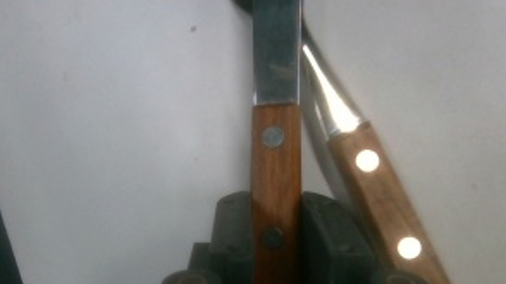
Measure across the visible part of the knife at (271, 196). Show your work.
True size: about 1.1 cm
Opposite edges: (252, 196), (300, 196)
Apparent size = 300 - 252 = 48 px
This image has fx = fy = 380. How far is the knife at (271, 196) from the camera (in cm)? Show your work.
Depth = focal length * true size / apparent size = 380 * 1.1 / 48 = 8.7 cm
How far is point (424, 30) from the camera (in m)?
0.122
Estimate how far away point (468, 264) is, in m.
0.114
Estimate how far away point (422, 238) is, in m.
0.104
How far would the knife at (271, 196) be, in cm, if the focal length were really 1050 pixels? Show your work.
Depth = focal length * true size / apparent size = 1050 * 1.1 / 48 = 24.1 cm
